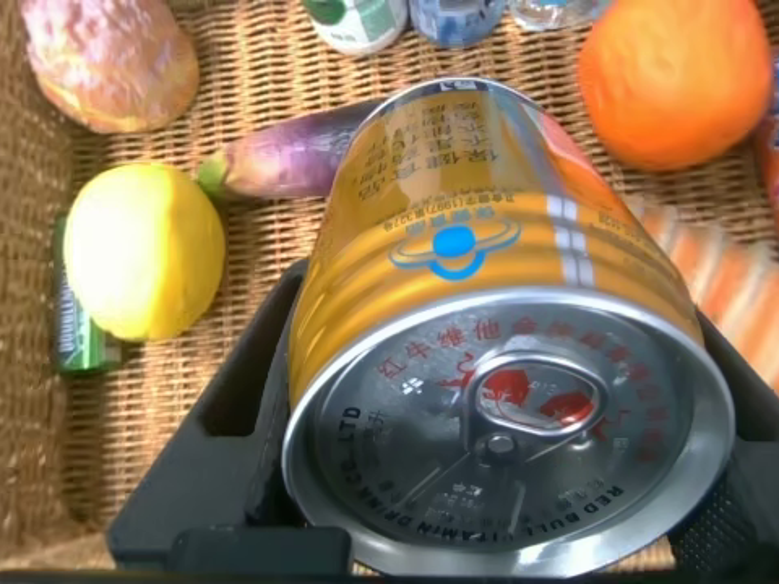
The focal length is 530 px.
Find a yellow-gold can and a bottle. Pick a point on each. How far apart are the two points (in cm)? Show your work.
Yellow-gold can: at (510, 432), depth ≈ 8.5 cm
Bottle: at (365, 33), depth ≈ 26.0 cm
Offset in the image plane ≈ 15.9 cm
Depth offset = 26.0 - 8.5 = 17.5 cm
Straight-line distance = sqrt(offset in the image plane^2 + depth offset^2) = sqrt(15.9^2 + 17.5^2) = 23.6 cm
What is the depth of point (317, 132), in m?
0.23
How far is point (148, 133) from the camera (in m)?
0.29
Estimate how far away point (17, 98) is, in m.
0.26
